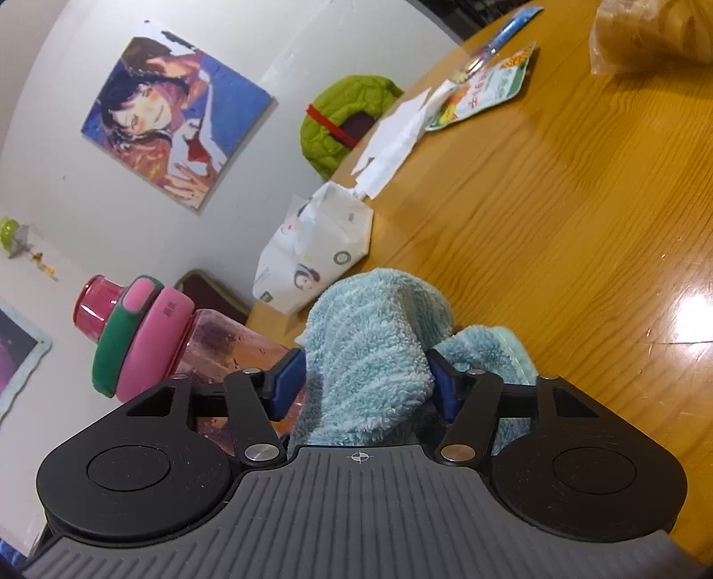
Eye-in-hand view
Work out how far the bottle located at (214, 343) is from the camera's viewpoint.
15.0 cm

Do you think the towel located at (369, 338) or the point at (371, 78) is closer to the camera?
the towel located at (369, 338)

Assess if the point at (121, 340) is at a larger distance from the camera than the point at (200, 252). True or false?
false

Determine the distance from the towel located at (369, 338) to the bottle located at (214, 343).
8.6 cm

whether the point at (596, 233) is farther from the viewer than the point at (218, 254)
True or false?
false

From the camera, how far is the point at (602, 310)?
11.4 cm

